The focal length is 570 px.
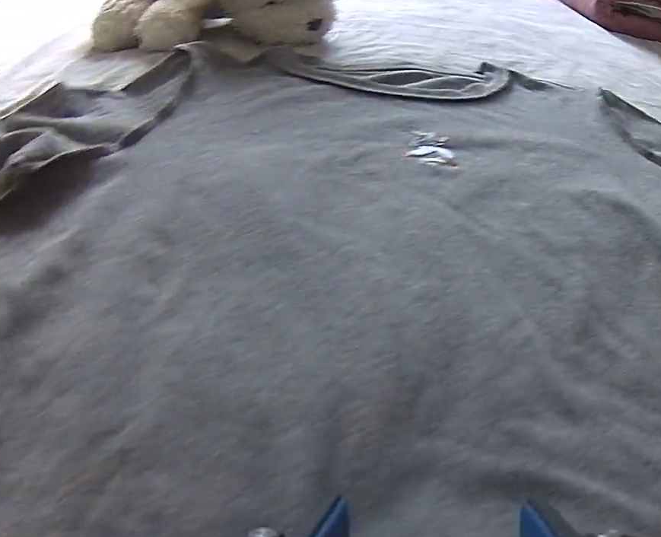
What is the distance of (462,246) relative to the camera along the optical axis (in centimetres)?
26.5

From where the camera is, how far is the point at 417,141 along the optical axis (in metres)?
0.358

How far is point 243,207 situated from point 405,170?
0.324 ft

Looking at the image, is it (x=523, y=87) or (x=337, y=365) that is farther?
(x=523, y=87)

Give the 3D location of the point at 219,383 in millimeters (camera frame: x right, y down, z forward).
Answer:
(-39, 38, 192)

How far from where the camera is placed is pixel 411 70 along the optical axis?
47.5 centimetres

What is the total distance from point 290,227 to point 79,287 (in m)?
0.101

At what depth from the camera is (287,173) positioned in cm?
31.0

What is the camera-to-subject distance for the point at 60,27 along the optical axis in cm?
68.0

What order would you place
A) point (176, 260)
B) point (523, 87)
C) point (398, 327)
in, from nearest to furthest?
point (398, 327) → point (176, 260) → point (523, 87)

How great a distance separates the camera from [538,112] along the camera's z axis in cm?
43.4

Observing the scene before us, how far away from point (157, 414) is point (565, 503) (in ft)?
0.448

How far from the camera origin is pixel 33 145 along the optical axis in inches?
11.46

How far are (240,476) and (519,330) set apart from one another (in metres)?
0.124

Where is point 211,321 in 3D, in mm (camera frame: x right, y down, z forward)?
(-46, 19, 218)

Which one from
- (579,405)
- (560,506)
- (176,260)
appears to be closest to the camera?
(560,506)

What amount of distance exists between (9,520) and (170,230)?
0.509ft

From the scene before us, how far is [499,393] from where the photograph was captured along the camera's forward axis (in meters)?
0.192

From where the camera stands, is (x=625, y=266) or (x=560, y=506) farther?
(x=625, y=266)

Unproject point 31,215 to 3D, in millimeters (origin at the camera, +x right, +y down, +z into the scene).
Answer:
(-164, -35, 281)

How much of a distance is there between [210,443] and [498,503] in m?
0.093

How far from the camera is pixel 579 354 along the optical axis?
21.1cm

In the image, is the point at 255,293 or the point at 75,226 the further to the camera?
the point at 75,226
